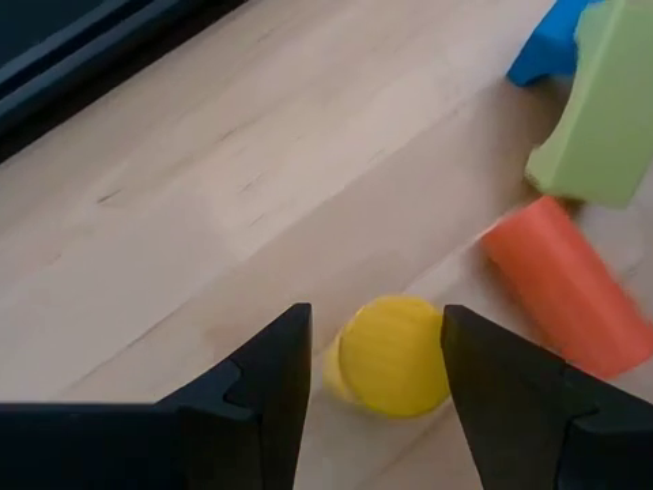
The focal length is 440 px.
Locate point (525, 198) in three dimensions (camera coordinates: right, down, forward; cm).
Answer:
(7.9, -1.9, 17.5)

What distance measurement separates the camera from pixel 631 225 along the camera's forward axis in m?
0.171

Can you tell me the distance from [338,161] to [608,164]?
9.6cm

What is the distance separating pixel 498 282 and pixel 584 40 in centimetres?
8.9

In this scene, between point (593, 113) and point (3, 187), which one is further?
point (3, 187)

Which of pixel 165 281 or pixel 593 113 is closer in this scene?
pixel 593 113

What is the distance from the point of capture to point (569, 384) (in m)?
0.066

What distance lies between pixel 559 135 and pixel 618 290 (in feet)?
0.181

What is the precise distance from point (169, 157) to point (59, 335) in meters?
0.083

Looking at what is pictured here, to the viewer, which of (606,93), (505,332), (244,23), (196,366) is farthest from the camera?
(244,23)

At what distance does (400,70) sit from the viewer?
0.187 m

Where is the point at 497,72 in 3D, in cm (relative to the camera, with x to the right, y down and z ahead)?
(7.2, -7.3, 18.6)

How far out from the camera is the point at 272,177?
18.0 centimetres

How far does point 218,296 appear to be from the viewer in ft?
0.562

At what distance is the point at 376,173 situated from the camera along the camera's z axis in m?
0.179

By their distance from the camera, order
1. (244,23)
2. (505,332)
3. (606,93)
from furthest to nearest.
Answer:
(244,23), (606,93), (505,332)

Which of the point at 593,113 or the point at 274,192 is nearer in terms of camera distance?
the point at 593,113

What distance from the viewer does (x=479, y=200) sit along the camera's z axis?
0.175 m

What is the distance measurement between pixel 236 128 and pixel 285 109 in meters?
0.022

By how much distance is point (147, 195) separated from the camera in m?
0.180

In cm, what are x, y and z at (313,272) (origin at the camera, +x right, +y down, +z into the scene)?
(-0.5, 1.1, 17.2)

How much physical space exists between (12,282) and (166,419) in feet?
0.591

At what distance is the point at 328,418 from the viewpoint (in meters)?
0.161
